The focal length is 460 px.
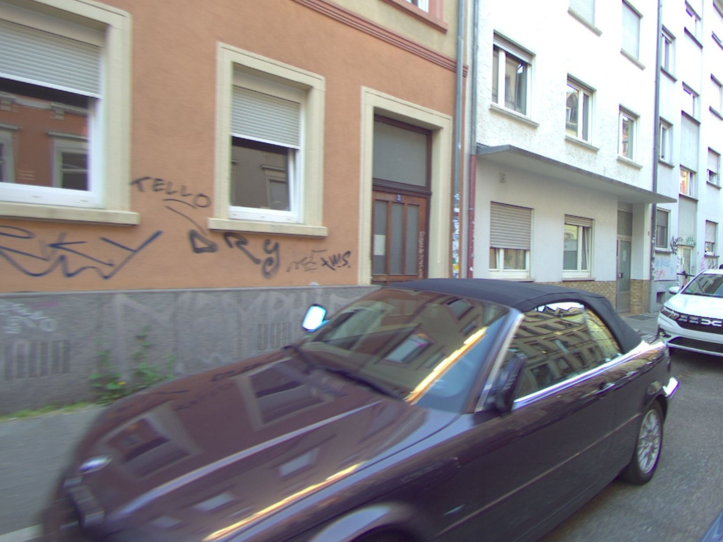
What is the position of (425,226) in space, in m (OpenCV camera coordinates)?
(1.06, -0.70, 7.51)

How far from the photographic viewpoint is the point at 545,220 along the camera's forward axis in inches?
369

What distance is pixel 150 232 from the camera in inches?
186

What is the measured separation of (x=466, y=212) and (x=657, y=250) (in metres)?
8.74

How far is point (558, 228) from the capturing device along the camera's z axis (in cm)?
975

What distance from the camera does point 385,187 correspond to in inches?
273

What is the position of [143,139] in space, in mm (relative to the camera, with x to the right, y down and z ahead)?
(-2164, -1263, 4677)

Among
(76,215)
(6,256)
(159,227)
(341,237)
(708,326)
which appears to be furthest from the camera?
(708,326)

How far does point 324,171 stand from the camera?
6.02 meters

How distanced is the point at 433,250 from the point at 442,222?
0.45m

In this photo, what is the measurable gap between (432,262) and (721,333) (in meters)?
4.43

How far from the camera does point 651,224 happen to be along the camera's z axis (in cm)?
1297

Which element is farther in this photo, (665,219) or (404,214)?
(665,219)

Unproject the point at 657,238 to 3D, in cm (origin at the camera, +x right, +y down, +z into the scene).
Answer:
(870, -92, 1315)

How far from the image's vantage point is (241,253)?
5348 millimetres

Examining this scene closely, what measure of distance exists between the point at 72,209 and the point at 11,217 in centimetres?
44

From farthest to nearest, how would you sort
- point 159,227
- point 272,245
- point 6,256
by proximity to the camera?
point 272,245 → point 159,227 → point 6,256

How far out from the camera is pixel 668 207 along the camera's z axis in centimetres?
1408

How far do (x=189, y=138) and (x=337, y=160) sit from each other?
74.8 inches

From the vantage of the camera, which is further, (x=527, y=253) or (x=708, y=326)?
(x=527, y=253)

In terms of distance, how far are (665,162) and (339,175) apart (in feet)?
40.4

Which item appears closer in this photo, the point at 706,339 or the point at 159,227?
the point at 159,227

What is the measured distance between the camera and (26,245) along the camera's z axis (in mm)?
4119
